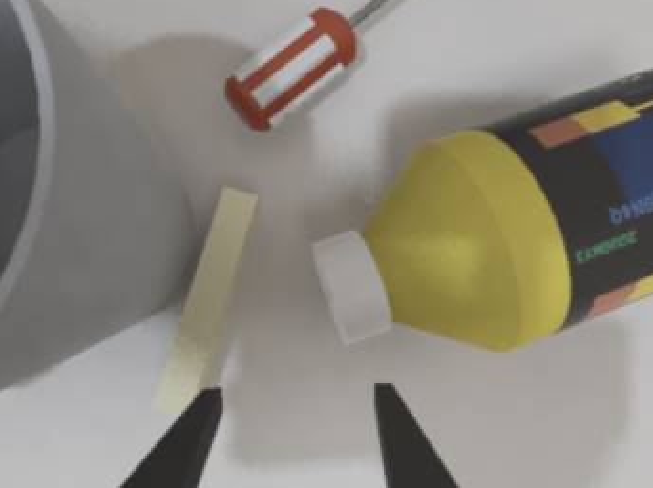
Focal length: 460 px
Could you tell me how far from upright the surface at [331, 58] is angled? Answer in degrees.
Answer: 38 deg
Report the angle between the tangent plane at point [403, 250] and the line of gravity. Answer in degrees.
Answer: 51 deg
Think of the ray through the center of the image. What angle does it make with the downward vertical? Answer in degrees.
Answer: 6 deg
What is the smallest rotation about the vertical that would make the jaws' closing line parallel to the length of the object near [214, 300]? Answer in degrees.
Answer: 72 deg
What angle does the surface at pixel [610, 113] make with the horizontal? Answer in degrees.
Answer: 41 deg
